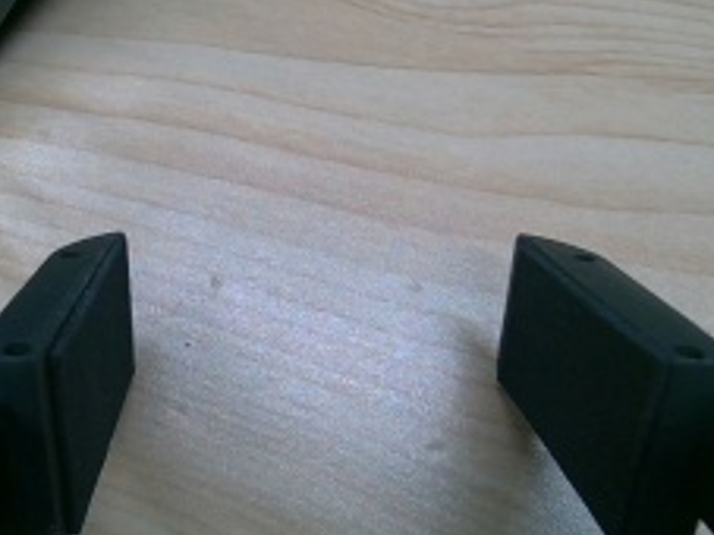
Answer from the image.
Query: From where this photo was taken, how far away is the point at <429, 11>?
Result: 0.148 meters
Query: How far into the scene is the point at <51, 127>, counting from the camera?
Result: 0.122 meters
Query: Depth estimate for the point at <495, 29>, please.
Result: 0.147 meters
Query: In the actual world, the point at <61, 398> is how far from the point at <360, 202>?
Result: 0.070 meters
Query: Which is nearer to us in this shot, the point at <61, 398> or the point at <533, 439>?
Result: the point at <61, 398>
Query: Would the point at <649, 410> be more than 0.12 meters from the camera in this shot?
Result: no
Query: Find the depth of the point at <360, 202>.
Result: 0.122 meters
